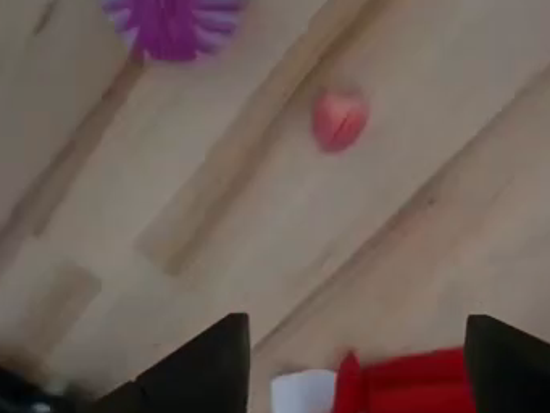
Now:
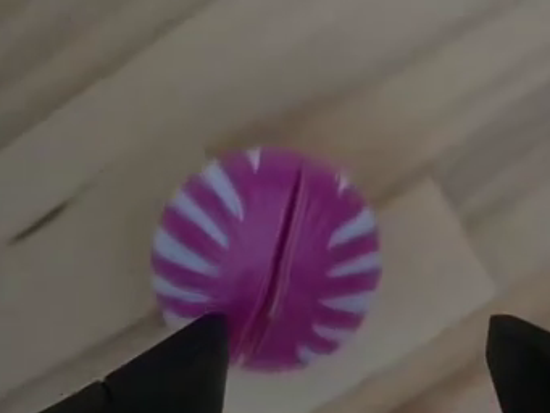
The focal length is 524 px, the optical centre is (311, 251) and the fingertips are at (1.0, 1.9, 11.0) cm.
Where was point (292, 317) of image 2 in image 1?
[177, 6]
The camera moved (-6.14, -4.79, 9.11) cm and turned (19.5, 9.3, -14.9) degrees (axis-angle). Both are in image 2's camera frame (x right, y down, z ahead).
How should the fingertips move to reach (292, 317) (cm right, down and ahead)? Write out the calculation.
Same point in image 1: (177, 6)
Lens distortion: small
Without the rotation = (177, 6) rotated by (-19.5, -9.3, 14.9) degrees = (144, 158)
Parallax in y = 158 - 317 = -159 px
Pixels from centre = 158 - 251 = -93 px
Depth = (focal length × move down - pixels from centre × move ahead) / parallax = (524 × (-4.79) - (-93) × 9.11) / (-159) = (-2509.96 - (-847.23)) / (-159) = -1662.73 / (-159) = 10.5 cm
Right of the camera = (x - centre x) × depth / focal length = (292 - 311) × 10.5 / 524 = -0.4 cm
Down from the camera = (y - centre y) × depth / focal length = (317 - 251) × 10.5 / 524 = 1.3 cm
From the fingertips = (right, down, depth) - fingertips = (-0.4, 1.3, 10.5) - (1.0, 1.9, 11.0) = (-1.4, -0.6, -0.5) cm
If I closed now, would that point be between the fingertips? yes
